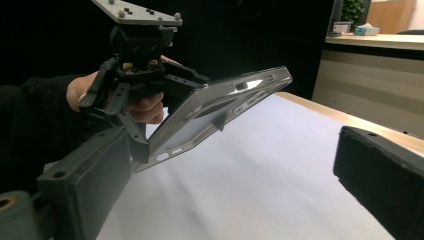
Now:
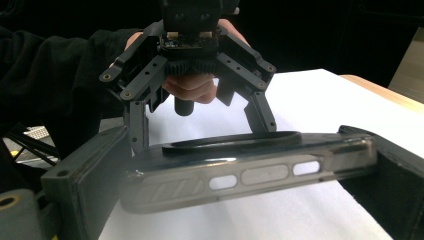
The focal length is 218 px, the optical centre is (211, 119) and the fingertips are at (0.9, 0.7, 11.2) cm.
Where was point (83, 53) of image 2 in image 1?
[16, 102]
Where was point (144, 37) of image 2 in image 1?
[104, 71]
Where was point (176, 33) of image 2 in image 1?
[130, 64]
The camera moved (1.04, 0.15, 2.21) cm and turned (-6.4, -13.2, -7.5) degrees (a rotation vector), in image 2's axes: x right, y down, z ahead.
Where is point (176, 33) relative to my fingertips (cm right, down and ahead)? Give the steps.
Match in image 1: (130, 64)
Lens distortion: small
Corrected for the turn = (130, 64) rotated by (6.4, 13.2, 7.5) degrees = (191, 34)
Parallax in x = 191 - 176 = 15 px
Pixels from centre = 191 - 211 = -20 px
Depth = (focal length * move right - pixels from centre * move ahead) / parallax = (218 * 1.04 - (-20) * 2.21) / 15 = (226.72 - (-44.2)) / 15 = 270.92 / 15 = 18.1 cm
Right of the camera = (x - centre x) * depth / focal length = (176 - 211) * 18.1 / 218 = -2.9 cm
Down from the camera = (y - centre y) * depth / focal length = (33 - 119) * 18.1 / 218 = -7.1 cm
Offset = (right, down, depth) - fingertips = (-2.9, -7.1, 18.1) - (0.9, 0.7, 11.2) = (-3.8, -7.8, 6.9) cm
If I closed now, would that point be between the fingertips? no
